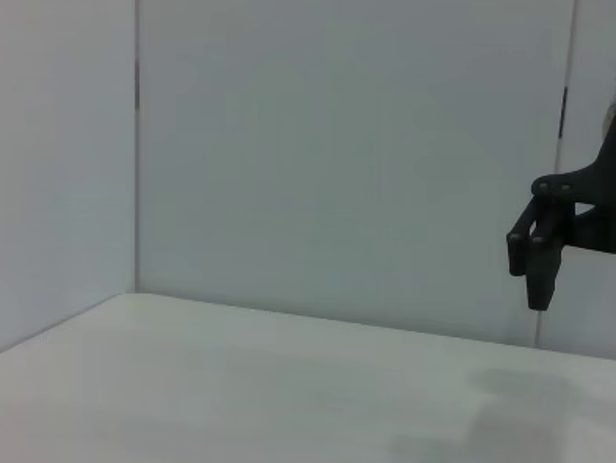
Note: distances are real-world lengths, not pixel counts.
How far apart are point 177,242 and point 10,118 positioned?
9.47 inches

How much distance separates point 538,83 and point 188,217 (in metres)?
0.348

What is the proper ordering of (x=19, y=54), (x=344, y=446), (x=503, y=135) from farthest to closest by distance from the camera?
(x=503, y=135) → (x=19, y=54) → (x=344, y=446)

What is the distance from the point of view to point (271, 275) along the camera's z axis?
917 mm

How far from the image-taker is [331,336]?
0.854 meters

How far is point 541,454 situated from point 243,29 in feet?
1.527

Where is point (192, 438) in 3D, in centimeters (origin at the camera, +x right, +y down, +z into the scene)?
(-7.6, 13.7, 62.6)

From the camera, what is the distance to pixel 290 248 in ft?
2.976

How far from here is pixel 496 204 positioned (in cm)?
85.0

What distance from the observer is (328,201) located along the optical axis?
2.917 feet

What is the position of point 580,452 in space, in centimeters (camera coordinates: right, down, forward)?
(18.4, 15.0, 64.2)

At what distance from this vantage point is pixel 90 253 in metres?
0.874

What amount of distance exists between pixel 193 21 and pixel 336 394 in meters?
0.382

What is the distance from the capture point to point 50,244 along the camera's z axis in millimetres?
811

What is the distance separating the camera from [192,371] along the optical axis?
0.747 metres

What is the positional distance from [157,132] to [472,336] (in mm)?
355

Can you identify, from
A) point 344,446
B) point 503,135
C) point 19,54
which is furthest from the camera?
point 503,135

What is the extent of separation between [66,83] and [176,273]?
0.739ft

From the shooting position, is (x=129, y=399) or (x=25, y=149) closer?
(x=129, y=399)

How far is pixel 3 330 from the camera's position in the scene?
764mm

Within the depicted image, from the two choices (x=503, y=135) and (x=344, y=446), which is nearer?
(x=344, y=446)

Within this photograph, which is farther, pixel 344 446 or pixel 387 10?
pixel 387 10

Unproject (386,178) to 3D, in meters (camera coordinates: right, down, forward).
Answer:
(0.071, -0.049, 0.871)
